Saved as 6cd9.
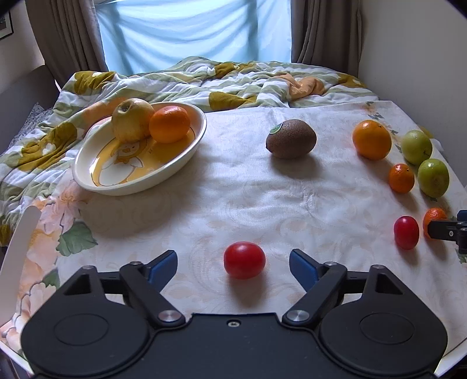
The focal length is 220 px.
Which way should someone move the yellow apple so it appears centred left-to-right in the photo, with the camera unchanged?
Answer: right
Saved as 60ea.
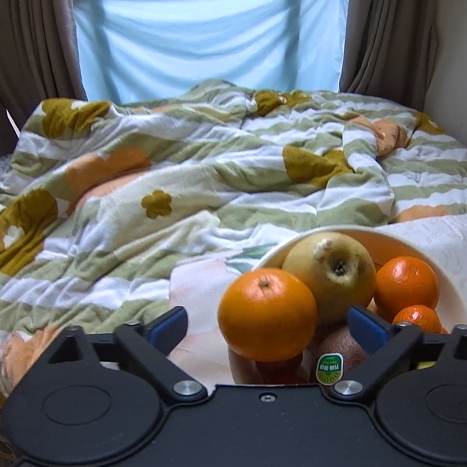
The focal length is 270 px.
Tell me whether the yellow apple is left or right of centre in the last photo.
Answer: right
